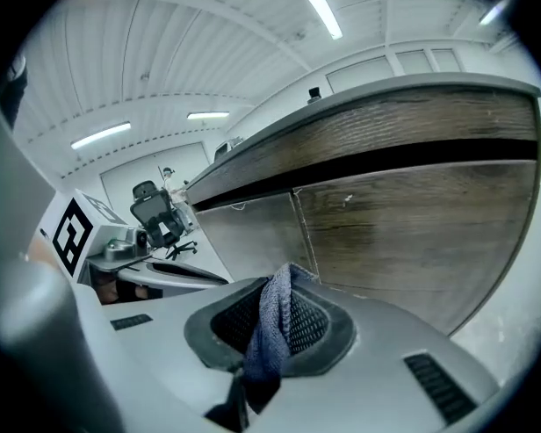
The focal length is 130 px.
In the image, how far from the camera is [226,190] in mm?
267

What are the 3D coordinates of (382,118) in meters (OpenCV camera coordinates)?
(0.107, -0.093, 0.086)

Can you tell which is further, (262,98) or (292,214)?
(262,98)

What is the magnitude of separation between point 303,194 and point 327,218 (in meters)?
0.047

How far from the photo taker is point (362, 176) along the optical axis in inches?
5.10

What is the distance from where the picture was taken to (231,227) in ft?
1.075

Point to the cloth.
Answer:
(270, 326)

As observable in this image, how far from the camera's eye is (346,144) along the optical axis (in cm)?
11.9

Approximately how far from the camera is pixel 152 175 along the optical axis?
3116mm

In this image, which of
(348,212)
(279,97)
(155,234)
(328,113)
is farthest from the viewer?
(279,97)

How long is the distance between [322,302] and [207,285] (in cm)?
10.2

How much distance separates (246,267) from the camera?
396 millimetres

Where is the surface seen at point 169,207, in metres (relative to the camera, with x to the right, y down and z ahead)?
(-1.317, -0.108, 1.509)

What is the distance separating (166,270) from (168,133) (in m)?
4.837

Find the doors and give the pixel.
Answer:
(413,225)

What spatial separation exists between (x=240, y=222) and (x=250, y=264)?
0.145 metres

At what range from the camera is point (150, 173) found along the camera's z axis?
307.1 cm

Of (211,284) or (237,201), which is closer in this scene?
(211,284)

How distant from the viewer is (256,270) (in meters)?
0.372
